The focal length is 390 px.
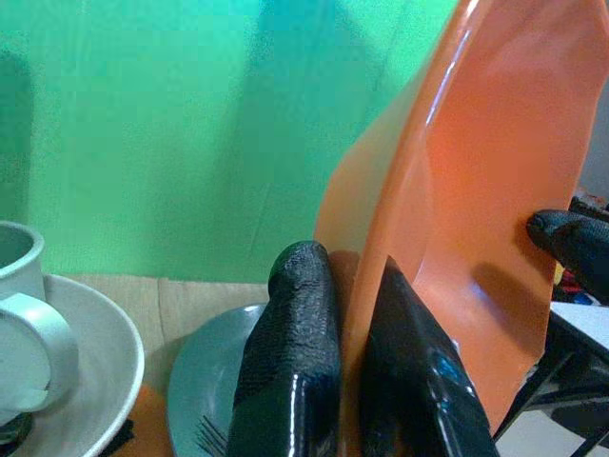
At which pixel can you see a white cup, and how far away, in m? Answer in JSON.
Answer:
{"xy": [20, 313], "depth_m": 0.167}

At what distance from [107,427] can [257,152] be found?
0.27 metres

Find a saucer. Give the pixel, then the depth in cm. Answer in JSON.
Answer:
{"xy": [96, 372], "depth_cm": 22.8}

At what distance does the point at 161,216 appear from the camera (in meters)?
0.37

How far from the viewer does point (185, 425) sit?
239 millimetres

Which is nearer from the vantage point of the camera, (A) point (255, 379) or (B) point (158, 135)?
(A) point (255, 379)

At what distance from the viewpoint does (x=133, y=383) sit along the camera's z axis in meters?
0.21

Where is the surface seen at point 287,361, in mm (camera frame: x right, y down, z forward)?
(-3, 19, 57)

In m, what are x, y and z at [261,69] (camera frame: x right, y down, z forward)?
(-0.043, -0.147, 0.354)

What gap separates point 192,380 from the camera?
0.897ft

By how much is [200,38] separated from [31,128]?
0.15m

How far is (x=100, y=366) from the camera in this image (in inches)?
9.03

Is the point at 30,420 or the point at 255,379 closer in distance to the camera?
the point at 255,379

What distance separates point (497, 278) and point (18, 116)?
1.135 feet

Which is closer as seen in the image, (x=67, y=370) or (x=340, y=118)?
(x=67, y=370)

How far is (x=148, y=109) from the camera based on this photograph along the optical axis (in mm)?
328

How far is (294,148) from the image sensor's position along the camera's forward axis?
0.40 m

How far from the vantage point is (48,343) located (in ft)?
0.55

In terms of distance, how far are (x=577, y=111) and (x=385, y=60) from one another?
0.900 feet
